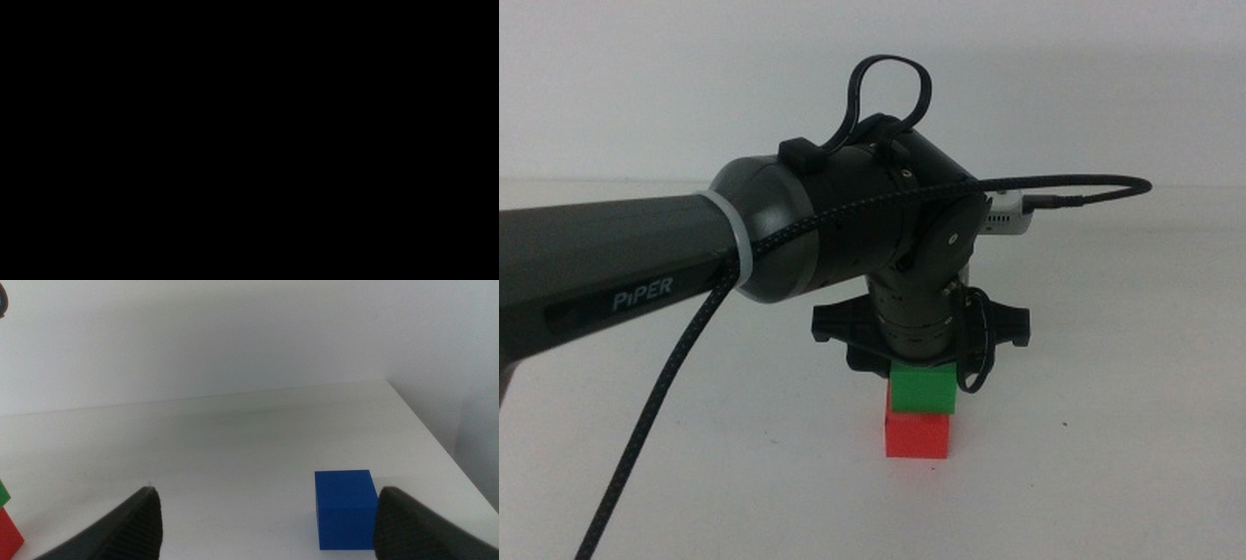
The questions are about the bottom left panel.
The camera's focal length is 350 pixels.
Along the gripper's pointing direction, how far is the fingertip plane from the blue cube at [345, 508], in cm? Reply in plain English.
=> Projected onto the approach axis, the distance from the fingertips to the blue cube at [345, 508] comes to 14 centimeters.
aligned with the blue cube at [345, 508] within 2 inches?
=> no
